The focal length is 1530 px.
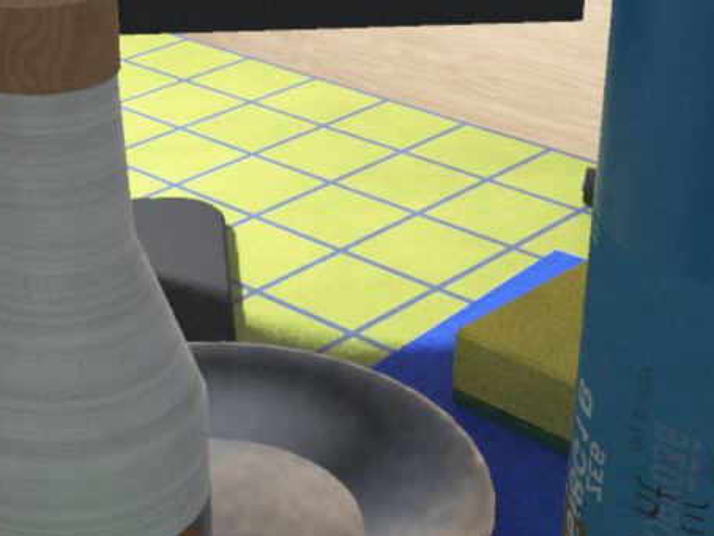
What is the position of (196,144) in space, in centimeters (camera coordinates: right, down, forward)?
(-8.8, -6.8, 83.5)

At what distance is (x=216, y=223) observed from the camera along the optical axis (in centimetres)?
72.0

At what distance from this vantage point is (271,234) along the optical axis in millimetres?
733

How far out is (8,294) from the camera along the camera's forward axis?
0.303 m

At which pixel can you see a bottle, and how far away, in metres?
(63, 330), 0.302 metres

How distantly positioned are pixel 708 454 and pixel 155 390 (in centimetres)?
13.5

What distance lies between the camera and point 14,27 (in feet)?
0.916

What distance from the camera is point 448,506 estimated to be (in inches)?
19.97

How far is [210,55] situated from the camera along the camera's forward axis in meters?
0.969

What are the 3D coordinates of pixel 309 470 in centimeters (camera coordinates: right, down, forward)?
(-1.7, 7.2, 54.5)

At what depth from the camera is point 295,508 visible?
524mm

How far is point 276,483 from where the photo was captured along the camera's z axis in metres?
0.538
